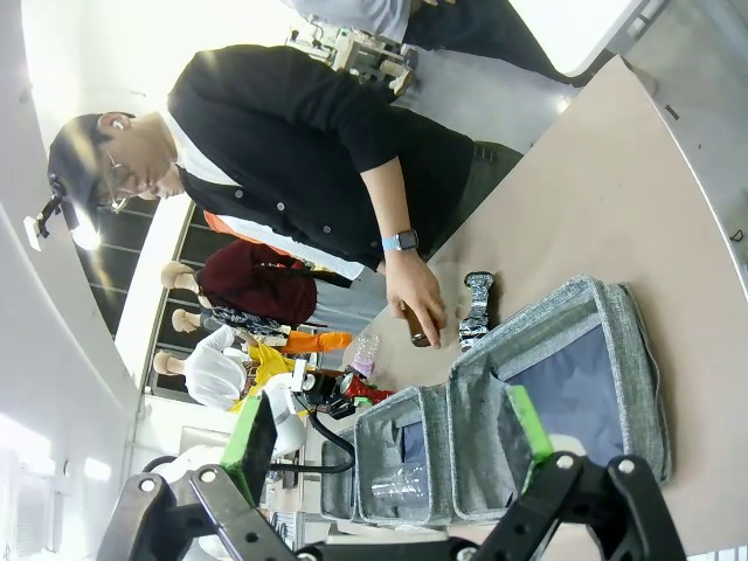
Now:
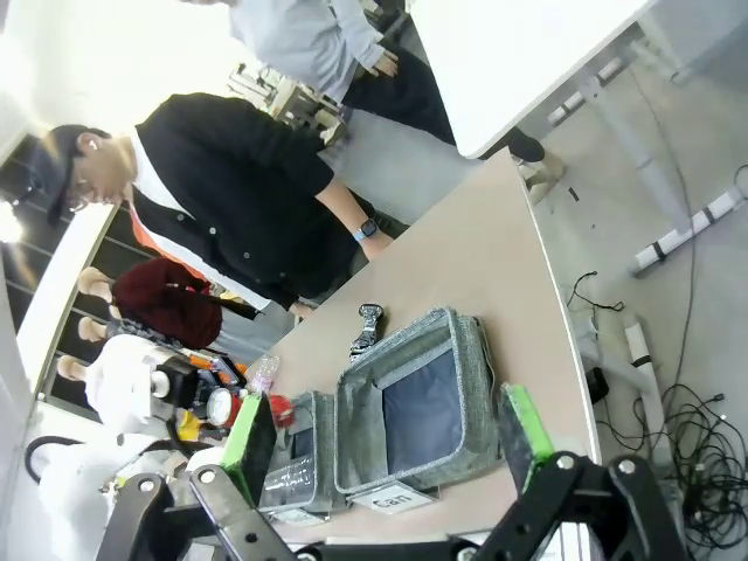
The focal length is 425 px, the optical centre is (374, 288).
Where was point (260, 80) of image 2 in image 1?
[315, 42]
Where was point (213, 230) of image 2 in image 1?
[281, 206]
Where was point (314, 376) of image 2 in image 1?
[421, 362]
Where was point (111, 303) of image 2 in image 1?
[199, 293]
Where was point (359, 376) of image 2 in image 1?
[474, 367]
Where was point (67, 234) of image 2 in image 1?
[150, 229]
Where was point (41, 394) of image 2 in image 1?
[147, 387]
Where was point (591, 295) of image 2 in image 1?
hidden
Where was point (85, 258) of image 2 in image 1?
[174, 248]
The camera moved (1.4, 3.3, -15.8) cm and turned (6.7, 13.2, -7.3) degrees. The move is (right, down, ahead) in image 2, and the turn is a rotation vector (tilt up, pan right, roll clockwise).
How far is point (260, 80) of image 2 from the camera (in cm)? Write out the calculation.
In image 1: (315, 42)
Lens distortion: too large to triangulate
Depth by eye ≈ 512.0 cm
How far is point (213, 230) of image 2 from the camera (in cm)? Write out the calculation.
In image 1: (281, 206)
Lens distortion: too large to triangulate
Depth by eye ≈ 102.1 cm
